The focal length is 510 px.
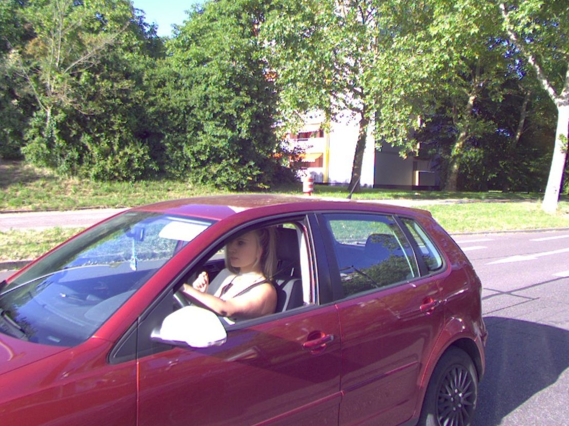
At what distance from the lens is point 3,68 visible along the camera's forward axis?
19.3m

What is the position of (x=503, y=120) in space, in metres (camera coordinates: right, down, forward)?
(17.34, -7.11, 40.91)

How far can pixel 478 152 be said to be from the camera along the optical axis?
38.9 metres

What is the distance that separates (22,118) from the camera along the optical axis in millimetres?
19442

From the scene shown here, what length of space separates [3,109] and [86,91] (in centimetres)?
305

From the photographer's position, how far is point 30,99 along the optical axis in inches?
776

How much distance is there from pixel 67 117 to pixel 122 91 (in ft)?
10.3

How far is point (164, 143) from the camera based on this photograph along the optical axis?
22106mm

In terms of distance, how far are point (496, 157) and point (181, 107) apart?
2753 centimetres

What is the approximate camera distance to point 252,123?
74.3 feet

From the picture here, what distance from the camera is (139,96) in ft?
69.9

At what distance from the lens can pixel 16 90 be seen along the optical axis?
747 inches

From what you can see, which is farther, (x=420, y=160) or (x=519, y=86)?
(x=420, y=160)

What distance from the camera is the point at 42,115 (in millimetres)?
18849

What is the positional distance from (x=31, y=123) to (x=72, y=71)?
250cm

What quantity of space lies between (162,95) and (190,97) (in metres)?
1.22

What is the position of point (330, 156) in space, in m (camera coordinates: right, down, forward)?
(4.26, -5.21, 48.42)

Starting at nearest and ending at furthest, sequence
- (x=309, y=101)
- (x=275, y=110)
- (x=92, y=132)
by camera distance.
1. (x=92, y=132)
2. (x=309, y=101)
3. (x=275, y=110)

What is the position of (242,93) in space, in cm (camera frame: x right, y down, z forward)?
(-193, -527, 2302)

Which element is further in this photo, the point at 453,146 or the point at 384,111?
the point at 453,146

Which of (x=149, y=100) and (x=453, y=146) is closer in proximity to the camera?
(x=149, y=100)

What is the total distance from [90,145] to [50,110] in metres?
2.03

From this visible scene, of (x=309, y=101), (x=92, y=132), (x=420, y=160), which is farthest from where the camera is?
(x=420, y=160)
